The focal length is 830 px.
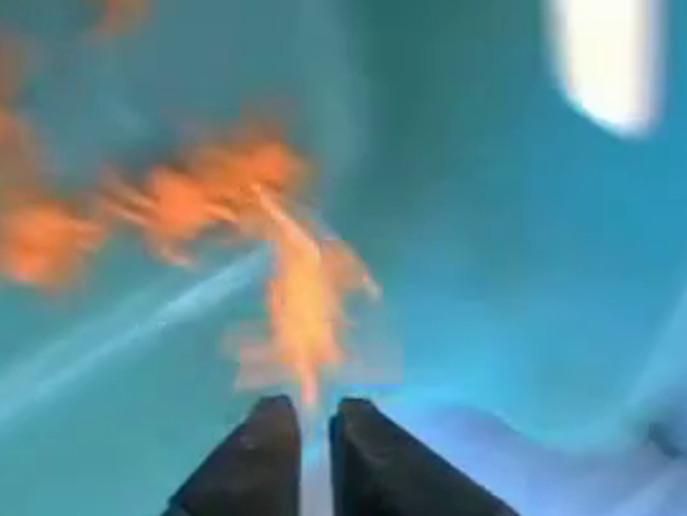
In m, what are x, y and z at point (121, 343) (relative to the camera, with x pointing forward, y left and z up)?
(0.168, 0.046, -0.018)

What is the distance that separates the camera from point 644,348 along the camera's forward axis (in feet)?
0.468

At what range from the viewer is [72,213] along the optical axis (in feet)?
0.500

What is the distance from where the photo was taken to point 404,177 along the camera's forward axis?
0.173 meters

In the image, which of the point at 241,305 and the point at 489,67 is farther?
the point at 241,305

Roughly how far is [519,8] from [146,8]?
0.062m

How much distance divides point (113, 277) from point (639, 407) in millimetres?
100

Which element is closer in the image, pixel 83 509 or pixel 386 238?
pixel 83 509

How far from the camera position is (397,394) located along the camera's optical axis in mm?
170

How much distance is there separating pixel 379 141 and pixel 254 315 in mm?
45

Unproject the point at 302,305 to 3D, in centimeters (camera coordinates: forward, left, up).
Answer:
(17.9, 0.9, -1.0)

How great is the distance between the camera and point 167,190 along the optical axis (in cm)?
16.0

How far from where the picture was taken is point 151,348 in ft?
0.557

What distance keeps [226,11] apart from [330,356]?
0.238ft

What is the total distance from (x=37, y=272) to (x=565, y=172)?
97mm

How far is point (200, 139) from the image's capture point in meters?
0.159

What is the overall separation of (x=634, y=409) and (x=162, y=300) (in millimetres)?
92

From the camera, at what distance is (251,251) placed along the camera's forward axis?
17.6cm

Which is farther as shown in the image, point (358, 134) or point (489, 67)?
point (358, 134)

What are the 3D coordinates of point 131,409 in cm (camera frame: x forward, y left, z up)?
(16.6, 4.4, -3.1)

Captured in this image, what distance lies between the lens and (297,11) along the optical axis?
0.157 m
